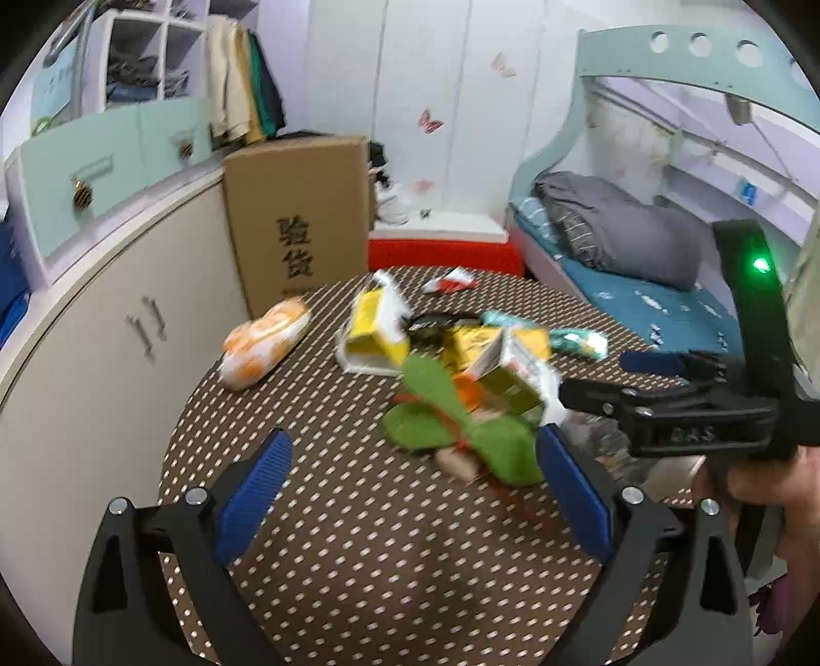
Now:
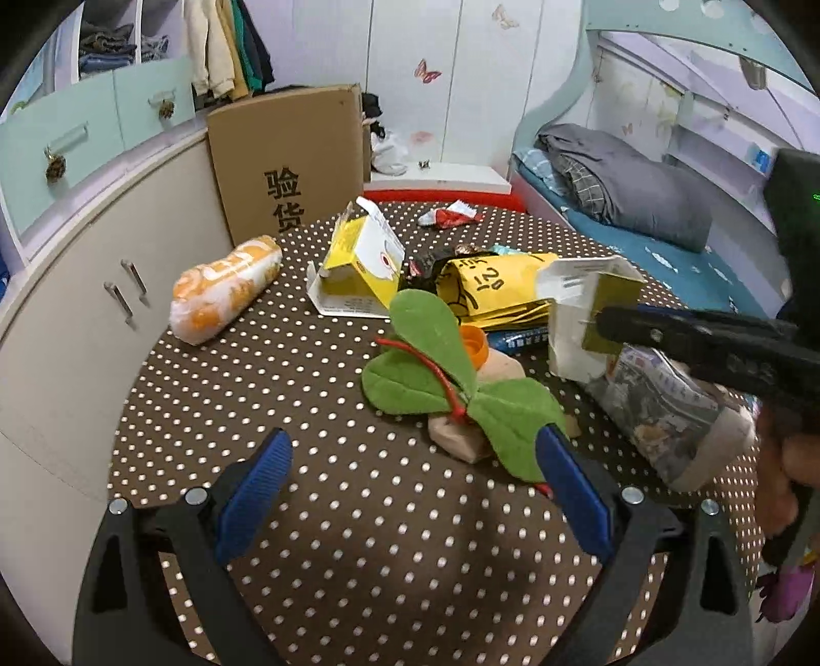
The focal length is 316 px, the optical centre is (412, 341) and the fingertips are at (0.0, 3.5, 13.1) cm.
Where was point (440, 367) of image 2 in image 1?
[445, 410]
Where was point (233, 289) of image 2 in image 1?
[274, 346]
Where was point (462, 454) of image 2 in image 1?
[462, 475]
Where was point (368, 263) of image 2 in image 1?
[385, 331]
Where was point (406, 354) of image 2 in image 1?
[417, 403]
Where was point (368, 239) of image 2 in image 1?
[386, 310]
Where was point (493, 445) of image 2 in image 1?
[489, 466]
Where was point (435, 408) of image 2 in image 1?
[442, 443]
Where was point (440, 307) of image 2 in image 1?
[443, 369]
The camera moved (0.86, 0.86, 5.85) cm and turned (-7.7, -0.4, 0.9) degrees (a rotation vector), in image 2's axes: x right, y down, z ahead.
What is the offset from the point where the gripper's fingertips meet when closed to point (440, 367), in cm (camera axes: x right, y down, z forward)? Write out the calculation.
In image 1: (445, 410)
Lens distortion: small
Corrected for the turn = (445, 410) rotated by (7.7, 0.4, -0.9) degrees = (447, 366)
Shift in x = 447 − 440 = 7 px, too small to triangulate
Depth ≈ 15.1 cm
Right of the camera = (x − centre x) × depth / focal length = (440 − 412) × 15.1 / 316 = 1.3 cm
Down from the camera = (y − centre y) × depth / focal length = (367 − 341) × 15.1 / 316 = 1.2 cm
From the fingertips = (right, down, depth) − fingertips = (1.3, 1.2, 15.1) − (0.0, 3.5, 13.1) = (1.3, -2.3, 2.0) cm
Between the fingers? no
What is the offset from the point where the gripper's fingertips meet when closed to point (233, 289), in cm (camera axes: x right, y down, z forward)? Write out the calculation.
In image 1: (274, 346)
Lens distortion: too large to triangulate
Depth ≈ 19.5 cm
Right of the camera ≈ -12.6 cm
Down from the camera ≈ -3.7 cm
From the fingertips = (right, down, depth) − fingertips = (-12.6, -3.7, 19.5) − (0.0, 3.5, 13.1) = (-12.6, -7.2, 6.4) cm
Between the fingers? no
